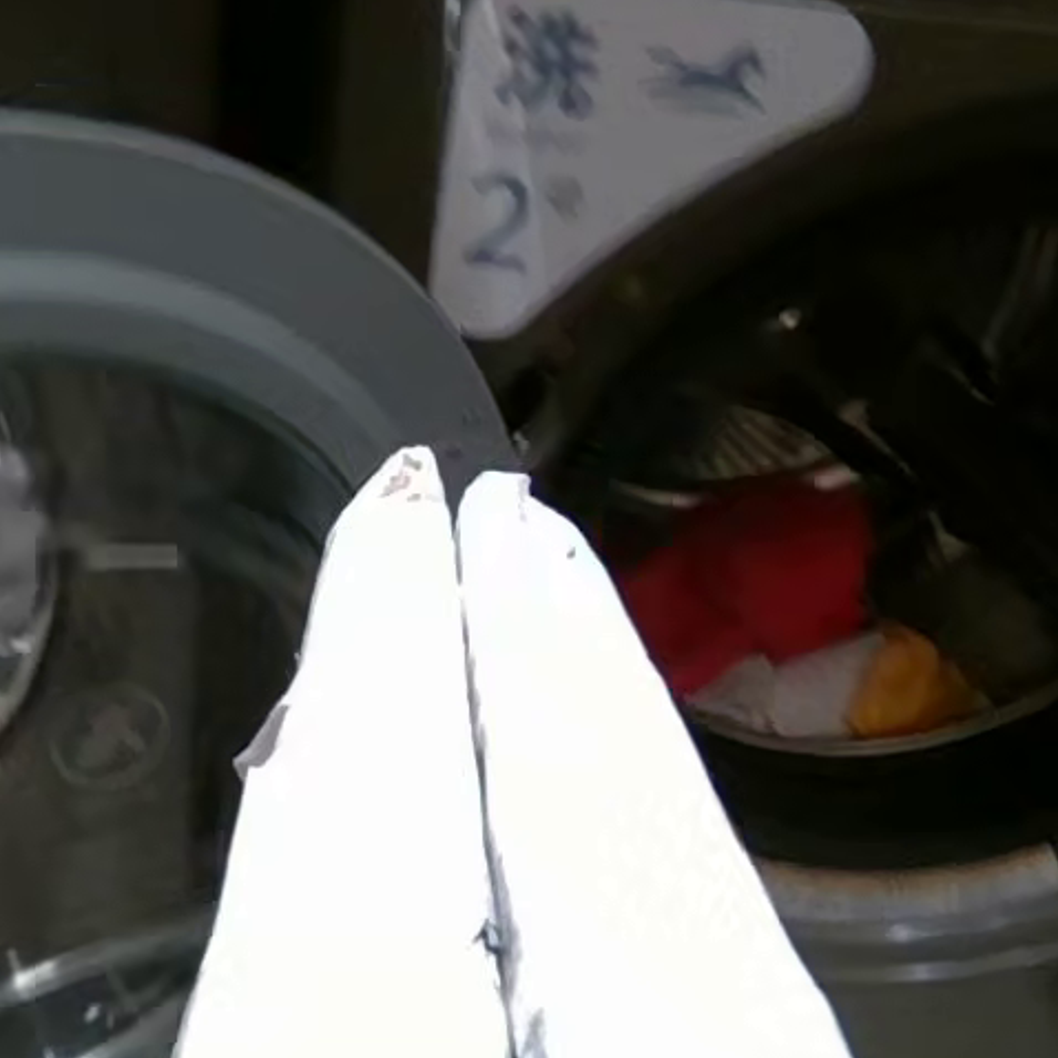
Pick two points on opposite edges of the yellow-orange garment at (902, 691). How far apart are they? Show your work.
Actual size ≈ 6.6 cm
Edge pixels: (864, 674), (961, 718)
Apparent size = √((961 - 864)² + (718 - 674)²) = 107 px
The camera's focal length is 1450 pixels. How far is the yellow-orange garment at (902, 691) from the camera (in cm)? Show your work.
Distance = focal length · actual size / apparent size = 1450 · 6.6 / 107 = 89.4 cm
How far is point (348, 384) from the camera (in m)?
0.535
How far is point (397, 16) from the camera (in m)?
0.518
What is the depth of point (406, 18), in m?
0.518
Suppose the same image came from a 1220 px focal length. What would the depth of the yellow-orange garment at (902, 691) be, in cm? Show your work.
Distance = focal length · actual size / apparent size = 1220 · 6.6 / 107 = 75.3 cm
